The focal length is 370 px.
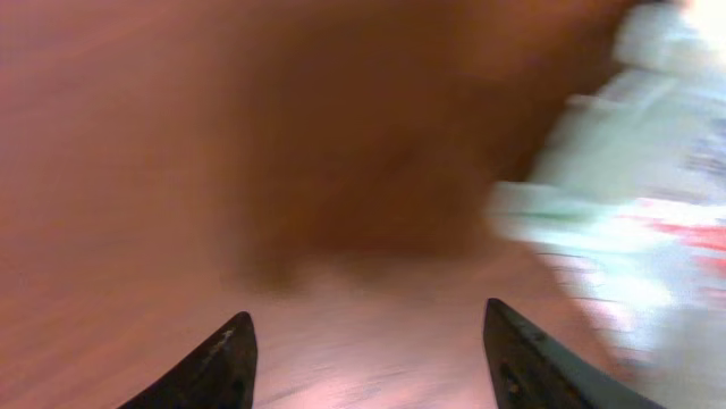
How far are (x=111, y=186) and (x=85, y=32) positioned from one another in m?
0.051

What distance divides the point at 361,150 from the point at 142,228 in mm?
78

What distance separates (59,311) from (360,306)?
10.4 centimetres

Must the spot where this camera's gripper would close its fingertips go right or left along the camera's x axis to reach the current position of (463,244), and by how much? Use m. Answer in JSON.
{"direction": "right", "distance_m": 0.034}

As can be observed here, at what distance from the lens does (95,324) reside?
125mm

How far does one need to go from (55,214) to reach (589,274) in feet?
0.587

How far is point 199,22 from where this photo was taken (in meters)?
0.118

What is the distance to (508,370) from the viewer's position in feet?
0.240

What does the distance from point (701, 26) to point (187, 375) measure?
0.538 ft

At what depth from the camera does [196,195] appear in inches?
4.77

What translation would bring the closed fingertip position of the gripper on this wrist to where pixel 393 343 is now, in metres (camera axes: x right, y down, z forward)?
(0.011, 0.012, 0.027)

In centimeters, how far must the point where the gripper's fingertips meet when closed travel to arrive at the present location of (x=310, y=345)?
3.5

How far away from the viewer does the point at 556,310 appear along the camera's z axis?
120mm

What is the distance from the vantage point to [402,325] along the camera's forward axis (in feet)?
0.399

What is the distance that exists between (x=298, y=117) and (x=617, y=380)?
5.34 inches

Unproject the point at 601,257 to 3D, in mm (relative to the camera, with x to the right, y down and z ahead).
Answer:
(78, 18, 118)

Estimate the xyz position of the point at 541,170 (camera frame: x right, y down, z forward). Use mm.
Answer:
(58, -10, 117)

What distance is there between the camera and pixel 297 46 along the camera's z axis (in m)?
0.117

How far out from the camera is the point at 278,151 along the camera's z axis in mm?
119

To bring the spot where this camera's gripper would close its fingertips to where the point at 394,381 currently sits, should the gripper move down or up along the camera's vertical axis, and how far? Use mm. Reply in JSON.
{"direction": "down", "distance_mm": 25}

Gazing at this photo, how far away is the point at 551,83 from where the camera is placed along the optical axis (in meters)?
0.115

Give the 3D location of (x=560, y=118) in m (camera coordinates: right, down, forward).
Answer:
(0.064, -0.027, 0.116)
